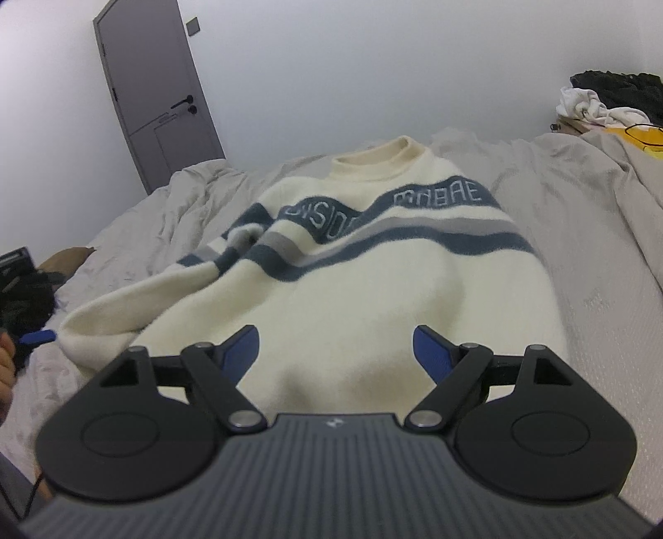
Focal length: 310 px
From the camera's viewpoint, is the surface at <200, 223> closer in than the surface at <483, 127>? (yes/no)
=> yes
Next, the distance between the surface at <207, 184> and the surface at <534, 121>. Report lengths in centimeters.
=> 117.3 cm or so.
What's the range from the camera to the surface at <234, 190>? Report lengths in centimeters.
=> Estimated at 84.2 cm.
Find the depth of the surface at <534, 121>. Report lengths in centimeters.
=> Close to 89.3 cm.
